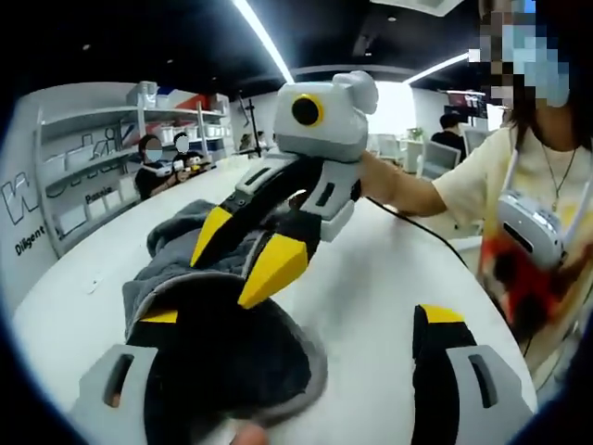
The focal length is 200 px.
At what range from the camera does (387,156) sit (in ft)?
13.169

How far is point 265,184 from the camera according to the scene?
155 mm

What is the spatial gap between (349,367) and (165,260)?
0.205m

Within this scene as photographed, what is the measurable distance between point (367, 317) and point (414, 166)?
4.584m

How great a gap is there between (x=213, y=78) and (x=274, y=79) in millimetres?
1943

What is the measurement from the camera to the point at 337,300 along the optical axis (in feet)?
0.573

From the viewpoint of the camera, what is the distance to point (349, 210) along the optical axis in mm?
135

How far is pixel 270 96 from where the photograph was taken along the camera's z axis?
5.403 meters

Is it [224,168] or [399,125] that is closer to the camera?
[224,168]

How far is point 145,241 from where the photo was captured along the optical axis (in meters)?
0.357

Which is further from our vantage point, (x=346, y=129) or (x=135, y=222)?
(x=135, y=222)

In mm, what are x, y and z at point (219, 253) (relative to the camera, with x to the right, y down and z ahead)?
(-58, 22, 132)

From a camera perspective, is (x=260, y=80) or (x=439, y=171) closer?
(x=439, y=171)

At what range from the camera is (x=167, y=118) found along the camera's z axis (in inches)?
97.89

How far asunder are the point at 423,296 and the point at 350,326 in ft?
0.268

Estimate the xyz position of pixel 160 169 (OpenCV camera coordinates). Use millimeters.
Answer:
(-1135, -433, 1266)

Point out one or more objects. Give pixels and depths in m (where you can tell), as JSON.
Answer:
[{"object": "grey plush towel", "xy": [171, 269], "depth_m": 0.166}, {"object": "pale yellow shirt", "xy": [497, 171]}, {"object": "white table", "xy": [389, 269], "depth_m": 0.203}]

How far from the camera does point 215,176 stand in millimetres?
1127
